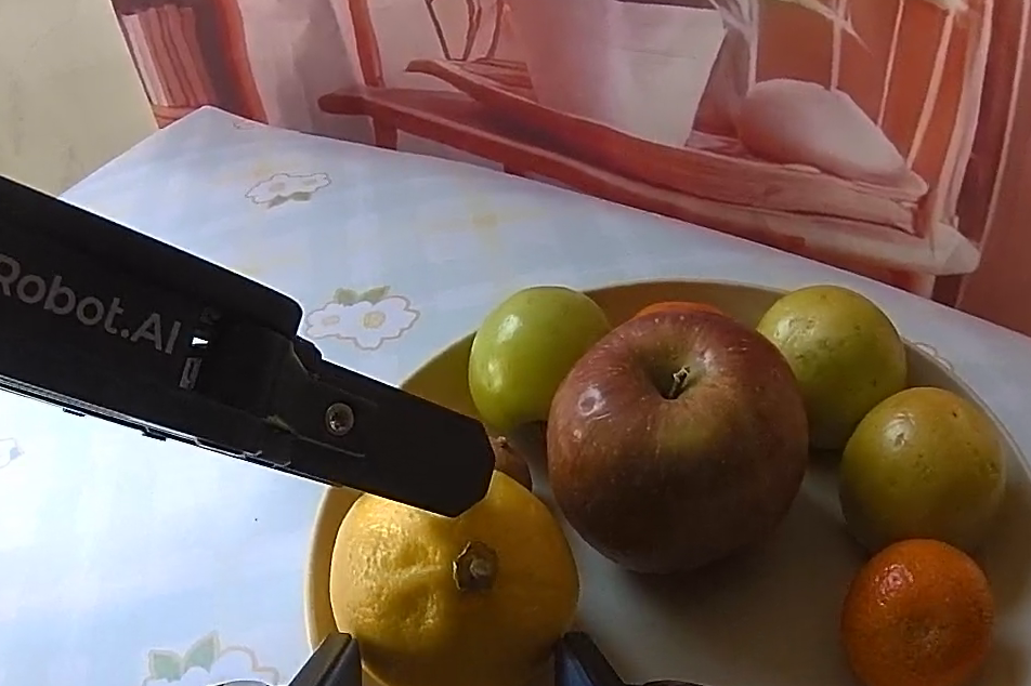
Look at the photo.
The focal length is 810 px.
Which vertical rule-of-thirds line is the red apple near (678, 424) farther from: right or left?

Left

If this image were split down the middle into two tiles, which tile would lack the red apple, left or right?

Left

